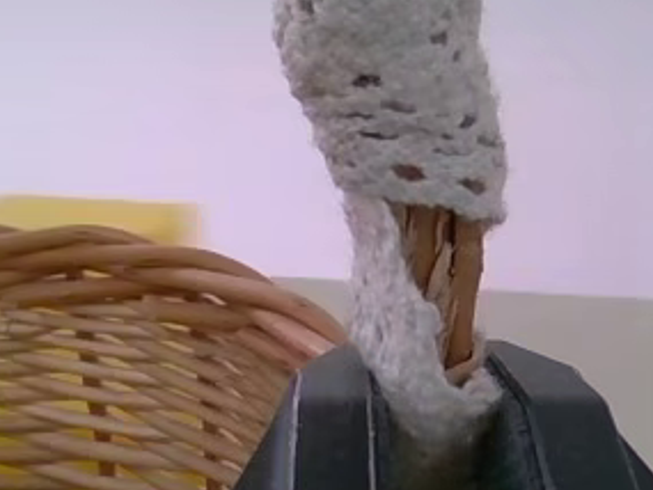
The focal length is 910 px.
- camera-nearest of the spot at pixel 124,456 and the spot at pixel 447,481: The spot at pixel 447,481
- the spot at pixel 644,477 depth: 0.07 m
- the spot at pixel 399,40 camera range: 0.08 m
